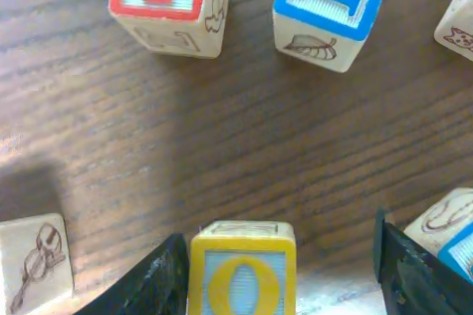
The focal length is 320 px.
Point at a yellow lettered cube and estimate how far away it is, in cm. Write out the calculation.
Location: (243, 250)
Edges: (190, 271), (295, 271)
Span in pixels = 295 - 190 = 105 px
Real span ≈ 2.8 cm
Distance from the camera = focal length * real span / span in pixels = 320 * 2.8 / 105 = 8.5 cm
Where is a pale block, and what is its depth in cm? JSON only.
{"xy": [15, 270], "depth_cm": 9.5}
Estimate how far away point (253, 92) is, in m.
0.125
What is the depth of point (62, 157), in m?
0.124
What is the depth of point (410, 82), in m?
0.124
